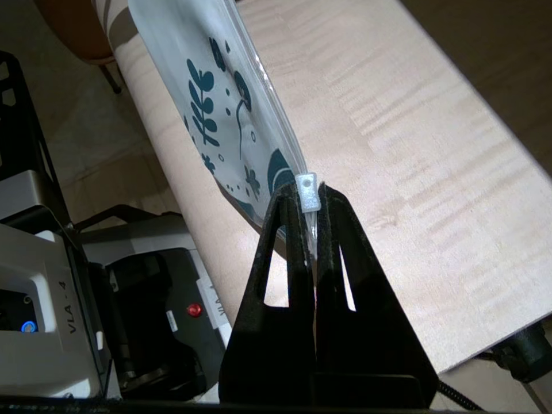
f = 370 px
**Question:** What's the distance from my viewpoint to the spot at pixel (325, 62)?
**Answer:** 270 millimeters.

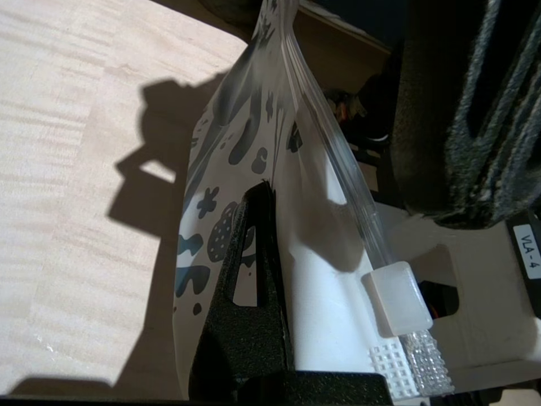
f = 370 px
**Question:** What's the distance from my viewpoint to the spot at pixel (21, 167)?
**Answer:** 198 millimeters.

